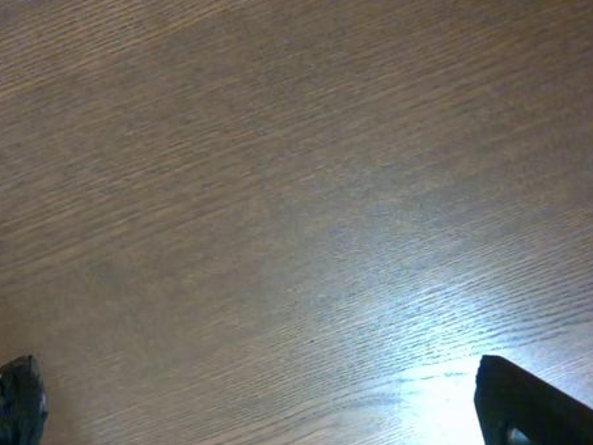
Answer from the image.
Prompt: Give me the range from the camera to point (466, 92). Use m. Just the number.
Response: 0.276

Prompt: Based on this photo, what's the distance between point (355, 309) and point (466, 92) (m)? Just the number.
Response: 0.154

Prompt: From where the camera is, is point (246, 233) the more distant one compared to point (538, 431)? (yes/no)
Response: Yes.

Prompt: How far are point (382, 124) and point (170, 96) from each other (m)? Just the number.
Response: 0.129

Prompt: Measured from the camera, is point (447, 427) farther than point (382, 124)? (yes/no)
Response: Yes.

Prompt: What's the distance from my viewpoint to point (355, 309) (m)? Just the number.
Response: 0.285

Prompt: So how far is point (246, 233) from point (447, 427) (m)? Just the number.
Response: 0.201

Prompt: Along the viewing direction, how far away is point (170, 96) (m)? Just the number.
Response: 0.242

